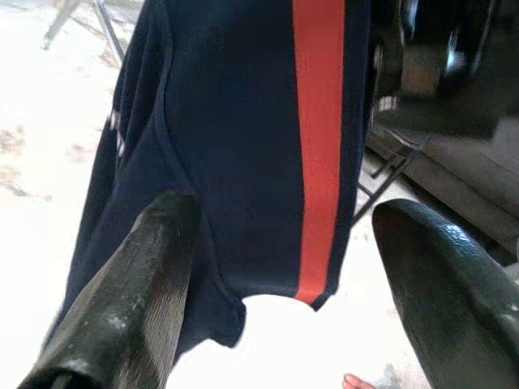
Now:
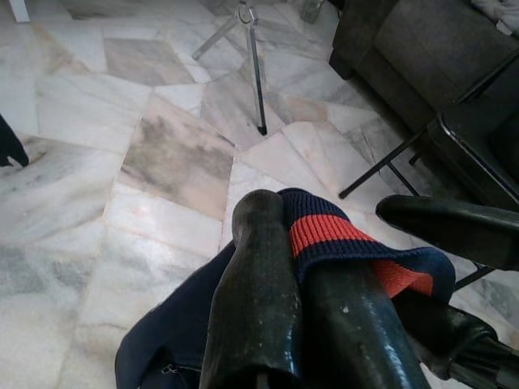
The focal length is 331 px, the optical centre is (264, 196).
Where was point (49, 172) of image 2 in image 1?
out of view
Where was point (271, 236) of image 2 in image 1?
on the gripper
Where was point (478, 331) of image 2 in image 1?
moved
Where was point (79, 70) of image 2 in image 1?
out of view
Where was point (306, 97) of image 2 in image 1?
hidden
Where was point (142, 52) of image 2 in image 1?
out of view
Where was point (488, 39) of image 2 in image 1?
out of view
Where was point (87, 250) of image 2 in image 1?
out of view
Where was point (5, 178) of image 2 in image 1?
out of view
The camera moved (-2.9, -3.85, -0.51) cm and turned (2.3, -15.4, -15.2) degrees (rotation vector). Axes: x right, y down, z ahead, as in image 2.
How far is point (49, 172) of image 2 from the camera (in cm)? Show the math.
Same point in image 1: out of view, so can't triangulate
Estimated depth ≈ 86.4 cm
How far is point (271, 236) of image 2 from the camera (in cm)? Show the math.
Same point in image 1: it moves with the camera, so can't triangulate
Estimated depth ≈ 6.6 cm
